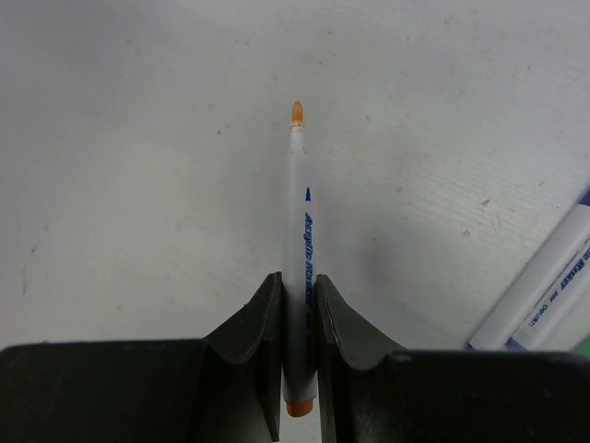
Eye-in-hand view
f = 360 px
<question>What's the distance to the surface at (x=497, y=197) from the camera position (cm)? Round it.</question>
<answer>It's roughly 18 cm from the lens.</answer>
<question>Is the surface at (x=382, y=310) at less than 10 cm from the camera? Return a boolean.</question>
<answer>False</answer>
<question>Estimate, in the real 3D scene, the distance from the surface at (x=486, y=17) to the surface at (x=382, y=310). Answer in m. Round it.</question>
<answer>Looks like 0.16 m.</answer>
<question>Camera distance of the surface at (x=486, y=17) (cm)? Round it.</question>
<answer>Close to 19 cm.</answer>
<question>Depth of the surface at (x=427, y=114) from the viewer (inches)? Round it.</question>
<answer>It's about 8 in away.</answer>
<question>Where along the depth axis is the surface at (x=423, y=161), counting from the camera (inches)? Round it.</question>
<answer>Its depth is about 8 in.</answer>
